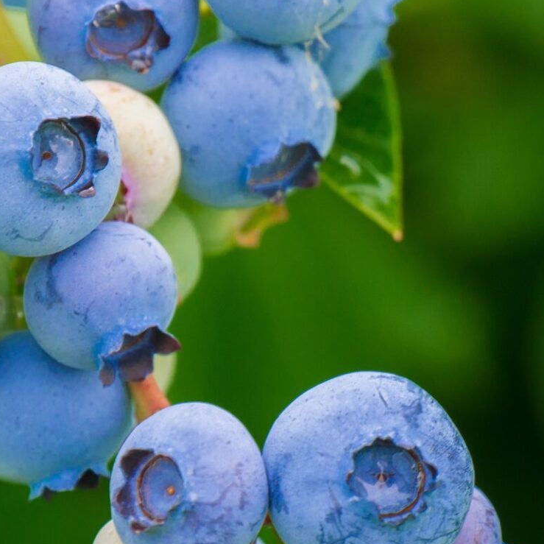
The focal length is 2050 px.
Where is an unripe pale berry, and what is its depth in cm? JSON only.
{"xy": [142, 151], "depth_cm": 16.6}
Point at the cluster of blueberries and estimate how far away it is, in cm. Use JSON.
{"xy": [61, 166], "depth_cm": 15.4}
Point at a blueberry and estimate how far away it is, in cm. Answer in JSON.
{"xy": [368, 477], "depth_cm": 15.2}
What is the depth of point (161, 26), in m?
0.17
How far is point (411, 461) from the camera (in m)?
0.15
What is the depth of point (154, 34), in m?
0.17
